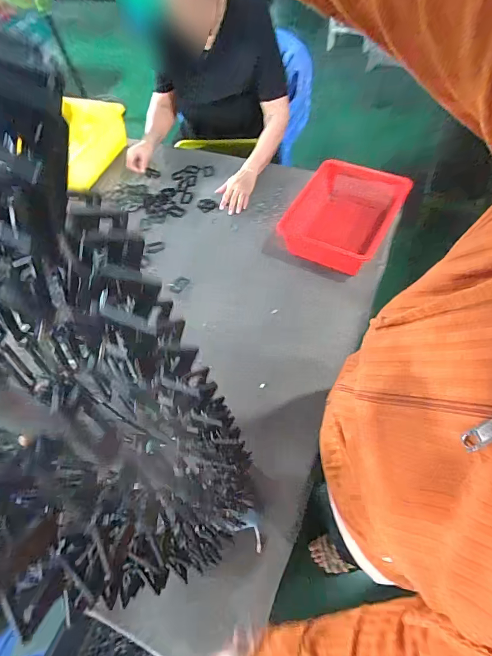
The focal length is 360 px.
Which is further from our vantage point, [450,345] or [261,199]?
[261,199]

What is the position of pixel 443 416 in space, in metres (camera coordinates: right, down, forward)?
(0.114, 0.051, 0.205)

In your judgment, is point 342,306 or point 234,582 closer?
point 234,582

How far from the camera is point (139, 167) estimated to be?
3.818 ft

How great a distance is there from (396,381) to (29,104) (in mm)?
252

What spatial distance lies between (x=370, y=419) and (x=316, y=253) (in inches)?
29.04

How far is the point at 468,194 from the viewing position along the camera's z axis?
5.068 ft

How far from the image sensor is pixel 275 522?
654 millimetres

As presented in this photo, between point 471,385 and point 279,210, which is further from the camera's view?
point 279,210

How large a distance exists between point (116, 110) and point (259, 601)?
1.48m

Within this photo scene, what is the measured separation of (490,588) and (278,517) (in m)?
0.53

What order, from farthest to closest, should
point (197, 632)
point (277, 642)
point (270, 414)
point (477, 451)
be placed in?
point (270, 414) > point (197, 632) > point (277, 642) > point (477, 451)

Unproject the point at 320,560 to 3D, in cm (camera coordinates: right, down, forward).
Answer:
(23.4, 73.2, 112.5)

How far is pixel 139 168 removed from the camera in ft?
3.82

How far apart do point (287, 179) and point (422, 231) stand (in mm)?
789

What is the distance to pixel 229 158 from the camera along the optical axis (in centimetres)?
124.4

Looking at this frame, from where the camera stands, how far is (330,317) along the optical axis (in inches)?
34.30

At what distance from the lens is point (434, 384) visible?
21.3cm

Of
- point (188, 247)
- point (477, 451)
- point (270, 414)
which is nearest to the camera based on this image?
point (477, 451)

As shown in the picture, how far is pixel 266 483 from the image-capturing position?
66.7cm

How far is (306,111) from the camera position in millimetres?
1414

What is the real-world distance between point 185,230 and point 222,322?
367 mm

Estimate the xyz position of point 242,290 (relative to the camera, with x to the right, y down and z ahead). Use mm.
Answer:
(-9, -97, 913)
